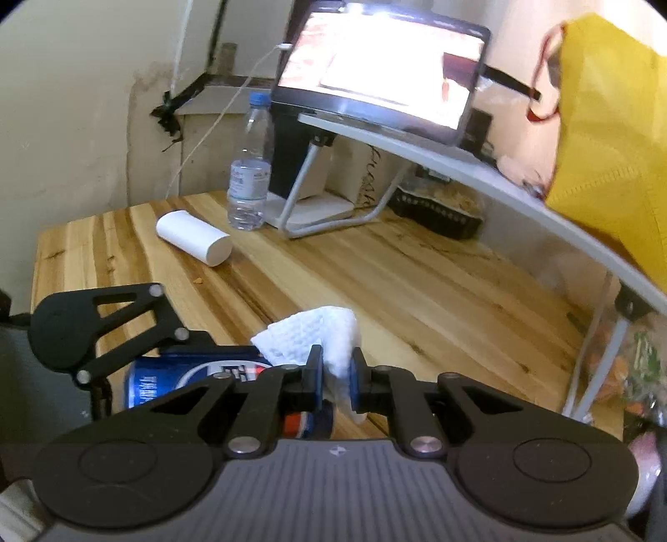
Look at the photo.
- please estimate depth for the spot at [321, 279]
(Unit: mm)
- 428 mm
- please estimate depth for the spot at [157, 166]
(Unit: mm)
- 514 mm
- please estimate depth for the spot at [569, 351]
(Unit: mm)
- 408 mm
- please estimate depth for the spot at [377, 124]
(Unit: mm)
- 311 mm
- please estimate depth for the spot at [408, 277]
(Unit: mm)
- 483 mm
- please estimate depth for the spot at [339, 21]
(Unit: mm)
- 299 mm
